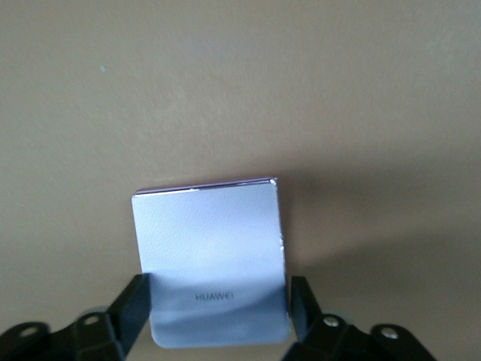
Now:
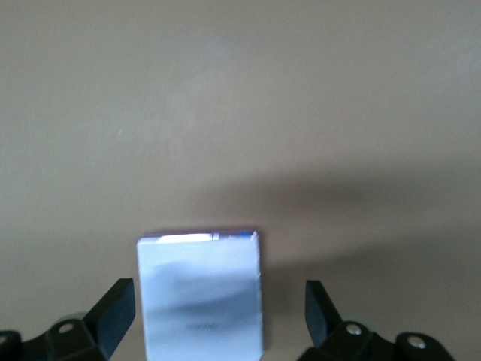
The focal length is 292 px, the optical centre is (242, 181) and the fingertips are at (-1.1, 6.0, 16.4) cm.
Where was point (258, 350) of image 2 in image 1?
[284, 324]
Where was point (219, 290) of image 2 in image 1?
[234, 251]
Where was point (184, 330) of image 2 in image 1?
[193, 302]
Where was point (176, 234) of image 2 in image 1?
[177, 187]
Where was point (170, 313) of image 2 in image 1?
[176, 282]
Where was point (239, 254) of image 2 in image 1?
[256, 203]
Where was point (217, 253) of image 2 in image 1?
[230, 203]
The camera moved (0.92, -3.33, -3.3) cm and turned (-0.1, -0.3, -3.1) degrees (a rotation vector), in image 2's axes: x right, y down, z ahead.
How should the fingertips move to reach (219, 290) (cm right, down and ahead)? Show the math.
In image 1: (234, 251)
Lens distortion: small
Without the rotation = (234, 251) rotated by (0.1, 0.3, 3.1) degrees = (232, 250)
Parallax in y = 250 − 290 = -40 px
Pixels from centre = 250 − 181 = 69 px
Depth = (focal length × move down − pixels from centre × move ahead) ÷ parallax = (292 × (-3.33) − 69 × (-3.3)) ÷ (-40) = (-972.36 − (-227.7)) ÷ (-40) = -744.66 ÷ (-40) = 18.6 cm
Right of the camera = (x − centre x) × depth ÷ focal length = (219 − 242) × 18.6 ÷ 292 = -1.5 cm
Down from the camera = (y − centre y) × depth ÷ focal length = (290 − 181) × 18.6 ÷ 292 = 6.9 cm
Offset = (right, down, depth) − fingertips = (-1.5, 6.9, 18.6) − (-1.1, 6.0, 16.4) = (-0.4, 0.9, 2.2) cm
Between the fingers? no
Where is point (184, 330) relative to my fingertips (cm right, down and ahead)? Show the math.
In image 1: (193, 302)
Lens distortion: small
Without the rotation = (193, 302) rotated by (0.1, 0.3, 3.1) degrees = (188, 299)
Parallax in y = 299 − 330 = -31 px
Pixels from centre = 299 − 181 = 118 px
Depth = (focal length × move down − pixels from centre × move ahead) ÷ parallax = (292 × (-3.33) − 118 × (-3.3)) ÷ (-31) = (-972.36 − (-389.4)) ÷ (-31) = -582.96 ÷ (-31) = 18.8 cm
Right of the camera = (x − centre x) × depth ÷ focal length = (184 − 242) × 18.8 ÷ 292 = -3.7 cm
Down from the camera = (y − centre y) × depth ÷ focal length = (330 − 181) × 18.8 ÷ 292 = 9.6 cm
Offset = (right, down, depth) − fingertips = (-3.7, 9.6, 18.8) − (-1.1, 6.0, 16.4) = (-2.6, 3.6, 2.4) cm
Between the fingers? no
